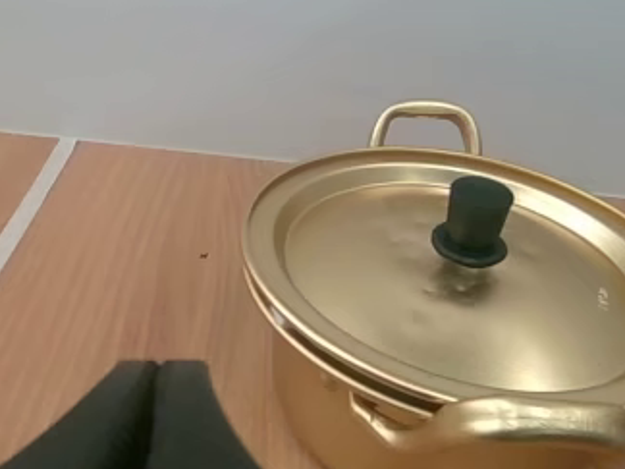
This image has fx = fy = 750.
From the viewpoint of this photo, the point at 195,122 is 0.484 m away.
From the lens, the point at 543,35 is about 0.452 m away.
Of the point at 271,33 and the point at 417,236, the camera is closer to the point at 417,236.
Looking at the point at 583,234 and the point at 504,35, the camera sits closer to the point at 583,234.
